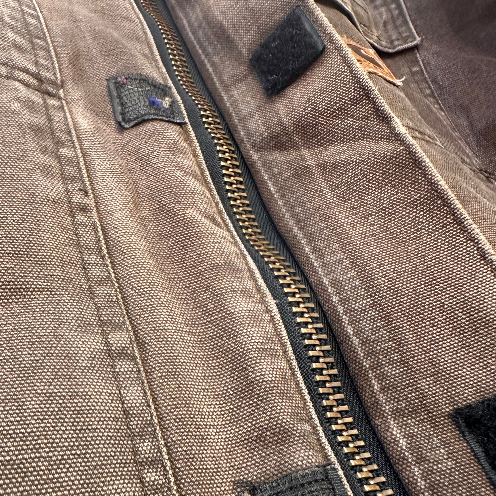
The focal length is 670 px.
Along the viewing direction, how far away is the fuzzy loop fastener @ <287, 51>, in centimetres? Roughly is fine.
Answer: about 20 cm
